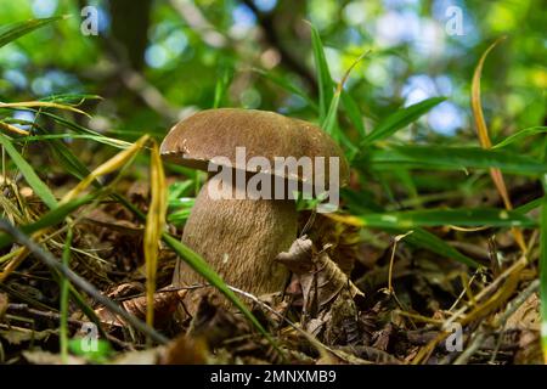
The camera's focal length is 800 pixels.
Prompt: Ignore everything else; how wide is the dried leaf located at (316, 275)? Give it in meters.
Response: 0.024 m

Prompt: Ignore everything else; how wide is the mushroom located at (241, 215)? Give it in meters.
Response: 0.116 m

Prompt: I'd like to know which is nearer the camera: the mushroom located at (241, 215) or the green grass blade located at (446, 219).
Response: the green grass blade

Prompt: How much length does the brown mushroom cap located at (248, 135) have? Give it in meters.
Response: 0.106 m

